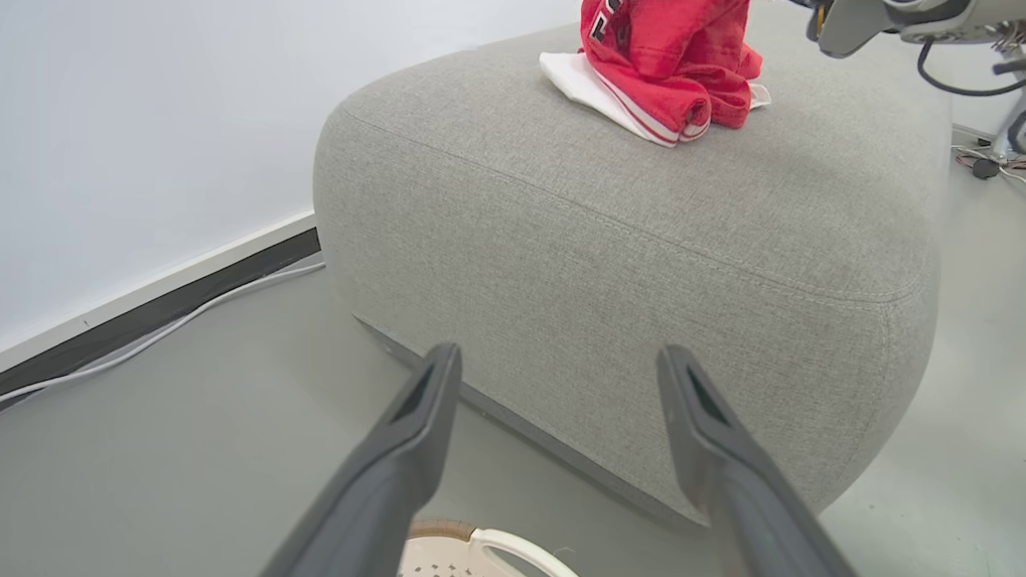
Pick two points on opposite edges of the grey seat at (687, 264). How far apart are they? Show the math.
Actual size ≈ 51.2 cm
Opposite edges: (341, 294), (933, 243)
Size in the image = sqrt((933 - 341)^2 + (294 - 243)^2) = 594 px
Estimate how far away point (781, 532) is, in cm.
6.5
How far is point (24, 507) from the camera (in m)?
0.45
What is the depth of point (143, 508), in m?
0.46
